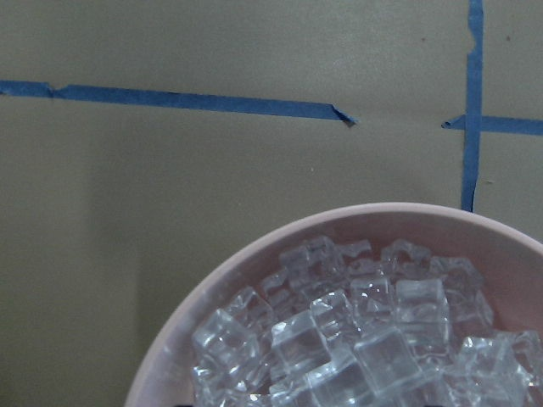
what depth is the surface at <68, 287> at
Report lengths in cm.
24.1
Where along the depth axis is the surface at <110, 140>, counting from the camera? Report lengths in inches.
9.8
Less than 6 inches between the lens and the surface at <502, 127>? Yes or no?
No
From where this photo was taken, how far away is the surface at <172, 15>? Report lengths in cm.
25.6
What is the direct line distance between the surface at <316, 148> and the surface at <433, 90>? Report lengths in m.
0.085
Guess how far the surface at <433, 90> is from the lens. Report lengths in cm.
25.2
